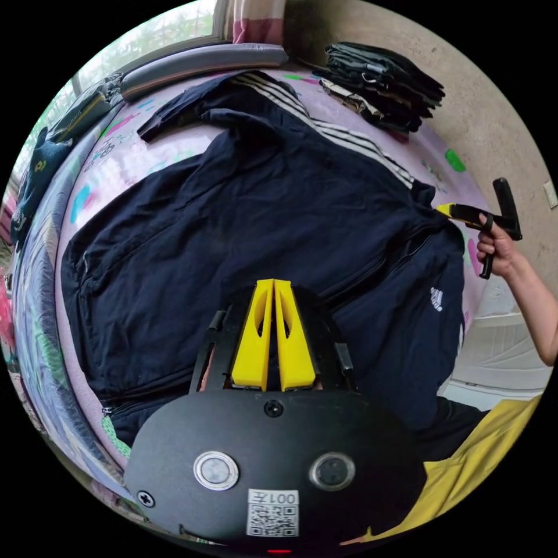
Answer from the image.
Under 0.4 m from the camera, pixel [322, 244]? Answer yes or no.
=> yes
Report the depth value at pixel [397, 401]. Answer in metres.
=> 0.165 m
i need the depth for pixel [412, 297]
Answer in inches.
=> 8.0 in
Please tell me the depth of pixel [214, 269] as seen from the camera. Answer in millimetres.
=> 175 mm
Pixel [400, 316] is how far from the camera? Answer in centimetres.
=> 19.4 cm
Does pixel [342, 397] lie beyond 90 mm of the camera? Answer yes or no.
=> no
